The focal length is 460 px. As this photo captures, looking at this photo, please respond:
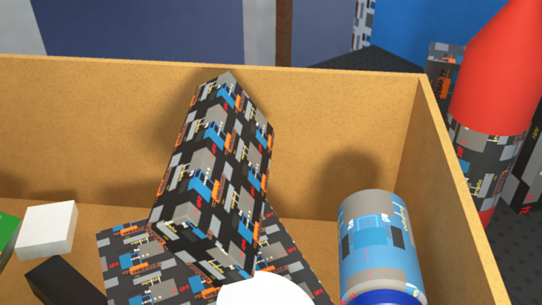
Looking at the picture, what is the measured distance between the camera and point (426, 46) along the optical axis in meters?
0.944

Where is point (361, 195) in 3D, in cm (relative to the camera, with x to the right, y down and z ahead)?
(7.8, 3.7, 39.7)

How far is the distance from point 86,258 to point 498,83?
0.505m

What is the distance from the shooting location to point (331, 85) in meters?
0.485

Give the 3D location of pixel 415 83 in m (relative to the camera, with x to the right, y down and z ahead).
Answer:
(0.150, -0.072, 0.474)

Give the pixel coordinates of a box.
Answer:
[47,230]

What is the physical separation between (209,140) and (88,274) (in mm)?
298

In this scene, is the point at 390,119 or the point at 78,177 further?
the point at 78,177

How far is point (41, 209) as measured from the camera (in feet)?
1.803

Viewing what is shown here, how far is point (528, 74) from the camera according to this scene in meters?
0.455

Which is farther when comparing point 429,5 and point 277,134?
point 429,5

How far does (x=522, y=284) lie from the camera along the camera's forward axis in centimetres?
53.1

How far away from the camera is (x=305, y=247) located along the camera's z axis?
1.871 ft

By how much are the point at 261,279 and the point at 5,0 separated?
1.566 metres

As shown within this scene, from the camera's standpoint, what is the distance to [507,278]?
0.538 meters

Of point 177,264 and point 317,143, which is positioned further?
point 317,143

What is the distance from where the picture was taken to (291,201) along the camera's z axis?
0.592m

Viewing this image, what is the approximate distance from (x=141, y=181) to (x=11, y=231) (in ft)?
0.574
